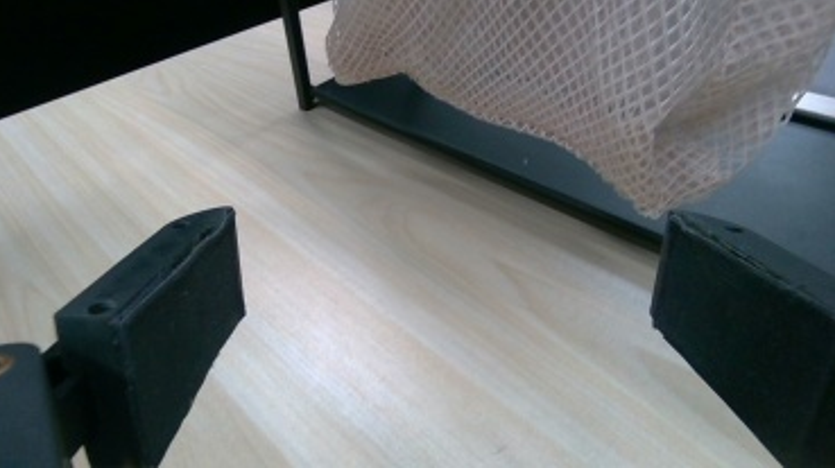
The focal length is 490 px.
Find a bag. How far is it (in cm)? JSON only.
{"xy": [598, 39], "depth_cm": 20.8}
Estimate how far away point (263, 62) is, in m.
0.507
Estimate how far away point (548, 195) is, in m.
0.316
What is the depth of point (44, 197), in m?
0.354
